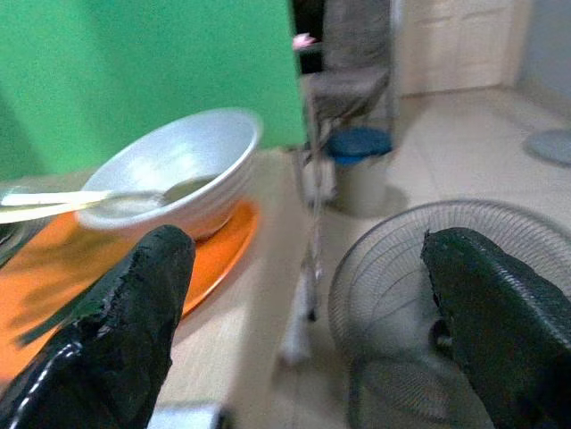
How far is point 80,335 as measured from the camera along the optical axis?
5.9cm

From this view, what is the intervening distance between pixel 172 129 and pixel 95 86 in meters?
0.150

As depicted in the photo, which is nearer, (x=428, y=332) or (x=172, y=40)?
(x=172, y=40)

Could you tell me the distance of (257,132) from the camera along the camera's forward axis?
267 millimetres

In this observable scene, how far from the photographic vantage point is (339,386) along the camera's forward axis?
849mm

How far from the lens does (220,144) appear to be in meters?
0.314

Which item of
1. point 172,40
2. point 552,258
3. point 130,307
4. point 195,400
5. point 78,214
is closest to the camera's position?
point 130,307

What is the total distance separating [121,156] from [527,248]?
0.570m

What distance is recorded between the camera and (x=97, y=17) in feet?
1.198

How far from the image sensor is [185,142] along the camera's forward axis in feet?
1.077

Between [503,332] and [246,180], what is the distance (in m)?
0.221

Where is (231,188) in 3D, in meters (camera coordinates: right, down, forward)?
(-0.037, -0.016, 0.250)

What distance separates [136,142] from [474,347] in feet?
1.037

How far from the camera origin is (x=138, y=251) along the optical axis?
81 millimetres

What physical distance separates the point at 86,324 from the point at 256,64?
36.2 cm

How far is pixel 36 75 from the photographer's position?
15.95 inches

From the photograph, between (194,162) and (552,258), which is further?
(552,258)

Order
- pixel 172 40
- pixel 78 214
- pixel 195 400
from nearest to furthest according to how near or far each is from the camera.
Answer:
pixel 195 400 < pixel 78 214 < pixel 172 40

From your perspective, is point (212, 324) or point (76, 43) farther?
point (76, 43)

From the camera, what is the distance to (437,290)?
3.76 inches

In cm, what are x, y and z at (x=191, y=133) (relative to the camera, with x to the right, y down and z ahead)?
(-8.5, -7.0, 32.7)

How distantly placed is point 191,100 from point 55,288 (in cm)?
23.4

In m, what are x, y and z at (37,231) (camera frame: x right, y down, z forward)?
(-0.246, 0.020, 0.358)
